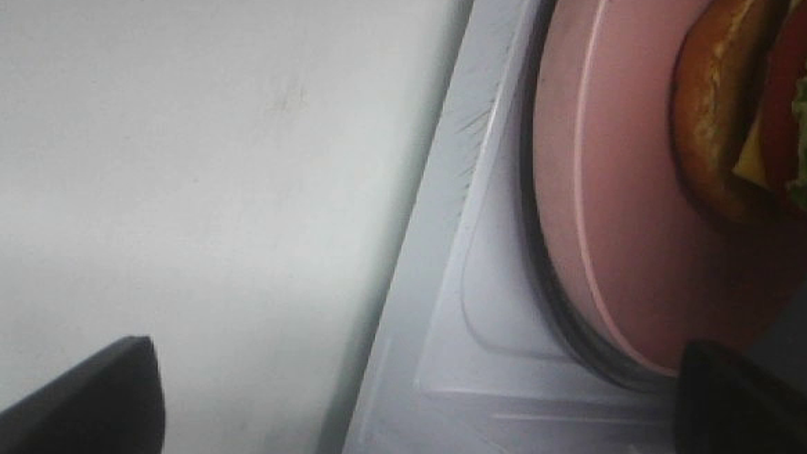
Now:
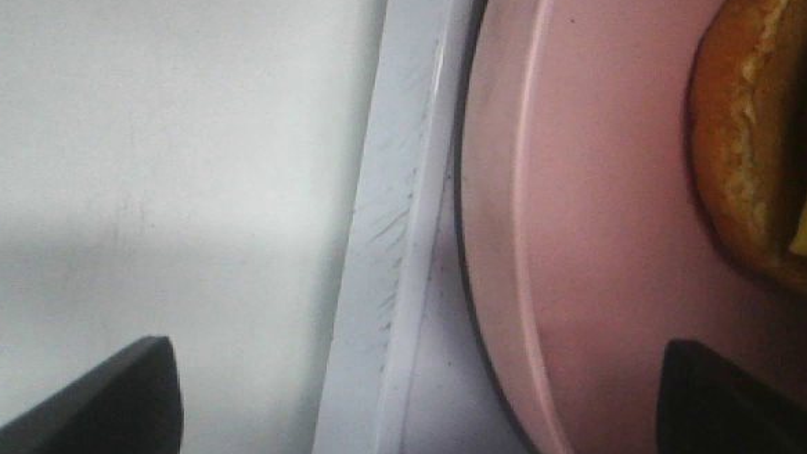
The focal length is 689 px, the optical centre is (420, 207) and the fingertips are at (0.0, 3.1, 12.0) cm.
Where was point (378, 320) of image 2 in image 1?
[460, 182]
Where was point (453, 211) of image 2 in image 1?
[517, 119]
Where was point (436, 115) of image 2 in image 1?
[516, 50]
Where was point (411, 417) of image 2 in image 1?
[472, 252]
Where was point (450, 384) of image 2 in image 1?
[496, 240]
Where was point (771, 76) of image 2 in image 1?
[733, 57]
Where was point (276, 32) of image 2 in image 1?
out of view
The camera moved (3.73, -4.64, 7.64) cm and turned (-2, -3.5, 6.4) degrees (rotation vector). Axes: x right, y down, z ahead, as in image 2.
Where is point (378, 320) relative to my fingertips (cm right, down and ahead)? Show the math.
Same point in image 1: (460, 182)
Lens distortion: small
Without the rotation = (460, 182) rotated by (2, 3.5, -6.4) degrees = (498, 151)
Shift in y = 151 - 320 = -169 px
Pixels from centre = 151 - 207 = -56 px
Depth = (focal length * move down - pixels from centre * move ahead) / shift = (689 * (-4.64) - (-56) * 7.64) / (-169) = (-3196.96 - (-427.84)) / (-169) = -2769.12 / (-169) = 16.4 cm
Right of the camera = (x - centre x) * depth / focal length = (378 - 420) * 16.4 / 689 = -1.0 cm
Down from the camera = (y - centre y) * depth / focal length = (320 - 207) * 16.4 / 689 = 2.7 cm
Offset = (right, down, depth) - fingertips = (-1.0, 2.7, 16.4) - (0.0, 3.1, 12.0) = (-1.0, -0.4, 4.4) cm
Between the fingers? no
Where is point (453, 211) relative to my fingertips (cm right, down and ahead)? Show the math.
Same point in image 1: (517, 119)
Lens distortion: small
Without the rotation = (517, 119) rotated by (2, 3.5, -6.4) degrees = (549, 81)
Shift in y = 81 - 211 = -130 px
Pixels from centre = 81 - 207 = -126 px
Depth = (focal length * move down - pixels from centre * move ahead) / shift = (689 * (-4.64) - (-126) * 7.64) / (-130) = (-3196.96 - (-962.64)) / (-130) = -2234.32 / (-130) = 17.2 cm
Right of the camera = (x - centre x) * depth / focal length = (453 - 420) * 17.2 / 689 = 0.8 cm
Down from the camera = (y - centre y) * depth / focal length = (211 - 207) * 17.2 / 689 = 0.1 cm
Offset = (right, down, depth) - fingertips = (0.8, 0.1, 17.2) - (0.0, 3.1, 12.0) = (0.8, -3.0, 5.2) cm
Between the fingers? no
